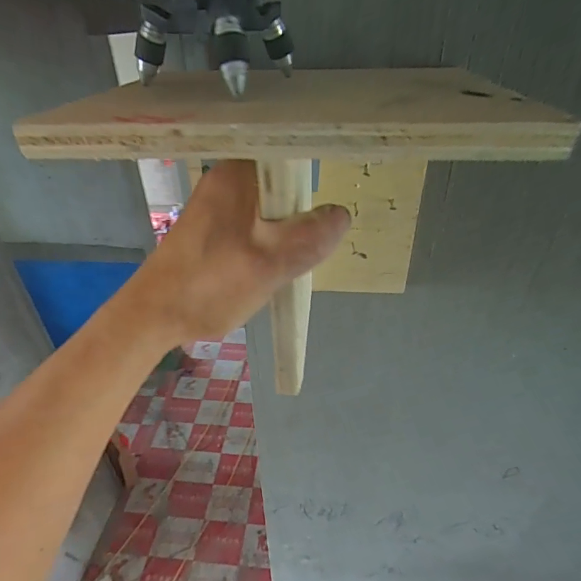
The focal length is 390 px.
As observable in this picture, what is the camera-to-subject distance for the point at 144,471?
239.3 cm

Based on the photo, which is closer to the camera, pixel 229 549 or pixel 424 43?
pixel 424 43

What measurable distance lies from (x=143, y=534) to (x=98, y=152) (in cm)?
249.2

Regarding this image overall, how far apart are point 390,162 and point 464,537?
686 mm

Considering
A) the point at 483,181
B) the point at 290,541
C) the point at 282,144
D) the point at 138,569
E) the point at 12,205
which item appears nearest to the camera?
the point at 282,144

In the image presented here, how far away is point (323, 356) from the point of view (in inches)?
19.12

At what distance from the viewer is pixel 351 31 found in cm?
28.4

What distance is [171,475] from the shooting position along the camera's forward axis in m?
2.399

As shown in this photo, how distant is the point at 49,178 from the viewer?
2227 millimetres

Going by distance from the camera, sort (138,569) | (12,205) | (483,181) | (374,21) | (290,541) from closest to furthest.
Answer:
(374,21), (483,181), (290,541), (138,569), (12,205)

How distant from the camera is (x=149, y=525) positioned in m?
2.190

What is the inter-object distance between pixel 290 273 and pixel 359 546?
29.67 inches

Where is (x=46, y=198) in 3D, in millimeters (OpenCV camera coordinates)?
(-1397, -528, 2253)

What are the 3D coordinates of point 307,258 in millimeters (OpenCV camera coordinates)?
(8, -15, 178)

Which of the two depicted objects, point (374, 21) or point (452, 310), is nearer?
point (374, 21)

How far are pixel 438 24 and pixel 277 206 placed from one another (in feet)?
0.684

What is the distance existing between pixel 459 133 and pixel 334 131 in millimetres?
47

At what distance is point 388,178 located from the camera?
0.326 meters

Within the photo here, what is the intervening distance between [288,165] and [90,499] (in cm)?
232.0

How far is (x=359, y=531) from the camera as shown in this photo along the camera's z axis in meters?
0.702

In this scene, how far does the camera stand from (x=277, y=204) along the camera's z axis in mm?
179

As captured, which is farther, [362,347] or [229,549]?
[229,549]

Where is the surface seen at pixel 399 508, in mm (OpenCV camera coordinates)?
(181, 362, 654)
